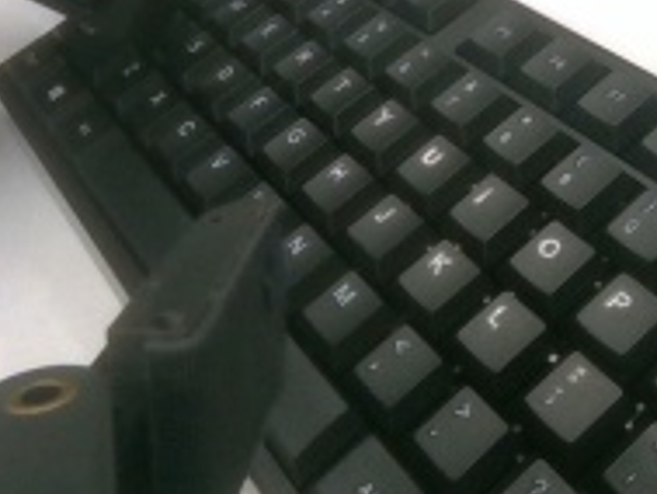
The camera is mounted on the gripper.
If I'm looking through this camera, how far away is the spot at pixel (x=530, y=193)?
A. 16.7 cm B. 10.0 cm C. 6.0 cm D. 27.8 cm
A
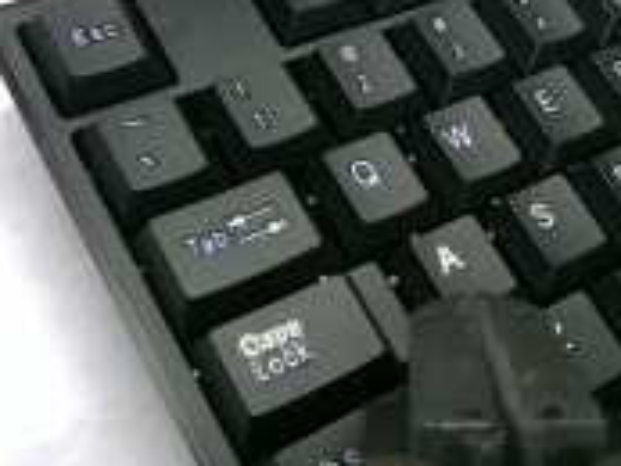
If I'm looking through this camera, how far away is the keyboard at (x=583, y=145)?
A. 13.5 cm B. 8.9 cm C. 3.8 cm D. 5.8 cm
A
